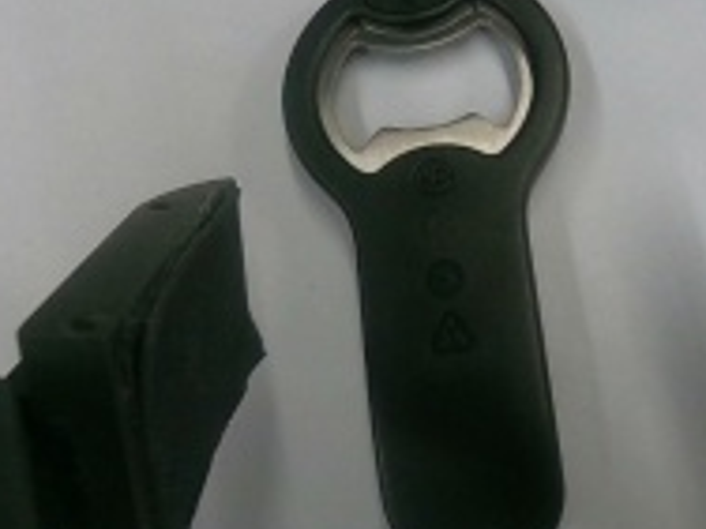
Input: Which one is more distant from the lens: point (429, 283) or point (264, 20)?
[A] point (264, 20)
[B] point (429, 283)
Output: [A]
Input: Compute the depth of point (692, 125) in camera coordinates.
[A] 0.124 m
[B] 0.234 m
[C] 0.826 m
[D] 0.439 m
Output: [A]
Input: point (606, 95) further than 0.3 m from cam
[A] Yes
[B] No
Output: [B]
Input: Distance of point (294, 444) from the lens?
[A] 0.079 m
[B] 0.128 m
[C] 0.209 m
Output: [B]
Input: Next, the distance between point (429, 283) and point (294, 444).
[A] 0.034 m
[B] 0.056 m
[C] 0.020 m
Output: [A]
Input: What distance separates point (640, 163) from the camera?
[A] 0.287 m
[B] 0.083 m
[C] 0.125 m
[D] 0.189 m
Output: [C]
